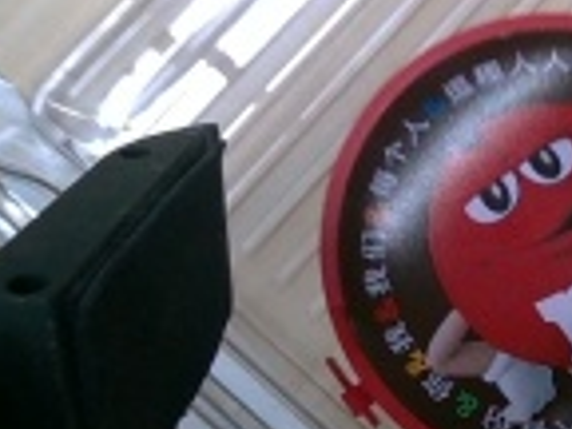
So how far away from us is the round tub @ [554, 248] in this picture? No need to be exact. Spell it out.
four inches
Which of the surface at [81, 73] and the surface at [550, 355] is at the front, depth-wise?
the surface at [550, 355]
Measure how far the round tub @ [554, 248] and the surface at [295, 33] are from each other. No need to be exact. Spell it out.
four inches
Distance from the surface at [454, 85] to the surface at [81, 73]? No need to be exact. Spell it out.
five inches
